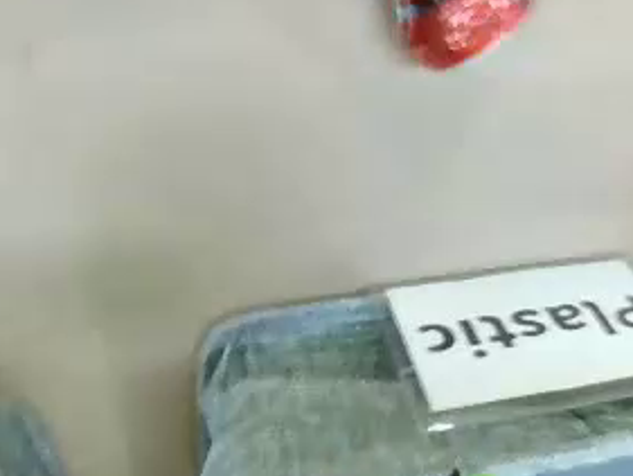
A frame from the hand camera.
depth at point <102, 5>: 293mm
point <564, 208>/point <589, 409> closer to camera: Point <589, 409>
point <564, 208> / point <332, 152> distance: 104mm
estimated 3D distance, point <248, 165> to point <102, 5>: 83mm
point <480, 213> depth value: 334mm
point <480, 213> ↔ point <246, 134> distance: 101mm
